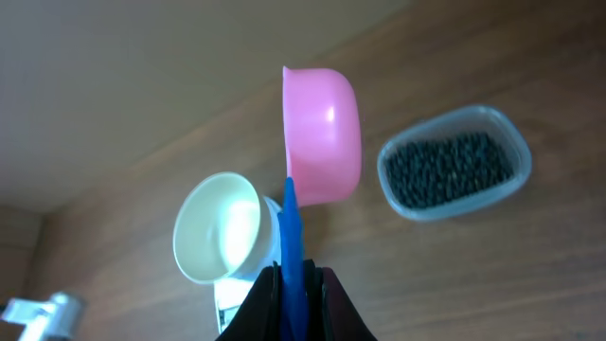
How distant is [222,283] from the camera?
1.671 ft

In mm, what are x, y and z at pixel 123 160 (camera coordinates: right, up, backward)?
(-469, 25, -813)

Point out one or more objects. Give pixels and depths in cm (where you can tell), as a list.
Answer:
- clear tub (517, 142)
- loose black beads (450, 166): 39.0 cm
- stiff pink scoop (323, 133): 13.0 cm

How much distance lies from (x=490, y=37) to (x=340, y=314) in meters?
0.56

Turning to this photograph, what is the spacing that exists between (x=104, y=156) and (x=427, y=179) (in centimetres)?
77.6

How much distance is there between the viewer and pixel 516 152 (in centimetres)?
33.9

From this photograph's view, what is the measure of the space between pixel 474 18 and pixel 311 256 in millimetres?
474

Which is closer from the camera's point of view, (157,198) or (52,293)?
(157,198)

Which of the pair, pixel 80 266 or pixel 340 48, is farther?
pixel 80 266

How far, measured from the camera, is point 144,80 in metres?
0.61

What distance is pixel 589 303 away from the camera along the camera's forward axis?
314mm

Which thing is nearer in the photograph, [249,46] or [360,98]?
[360,98]

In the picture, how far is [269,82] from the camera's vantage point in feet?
2.21

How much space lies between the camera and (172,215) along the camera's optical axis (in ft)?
2.19

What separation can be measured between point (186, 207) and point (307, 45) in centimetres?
38.4

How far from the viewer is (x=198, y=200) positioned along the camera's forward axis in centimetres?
51.2

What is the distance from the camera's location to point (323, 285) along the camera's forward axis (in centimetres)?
7.8

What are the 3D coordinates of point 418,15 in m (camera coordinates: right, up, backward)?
(0.218, 0.285, -0.563)
